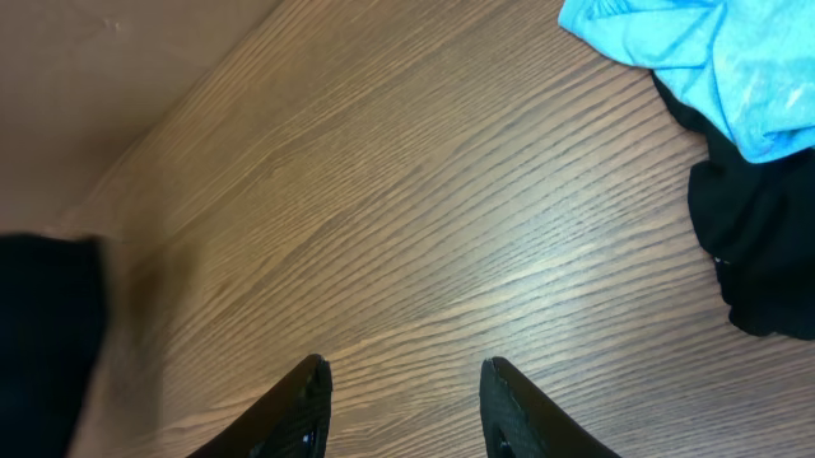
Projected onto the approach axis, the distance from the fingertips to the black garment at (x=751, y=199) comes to 14.9 cm.
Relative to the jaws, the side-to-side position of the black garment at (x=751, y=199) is 19.8 cm to the right.
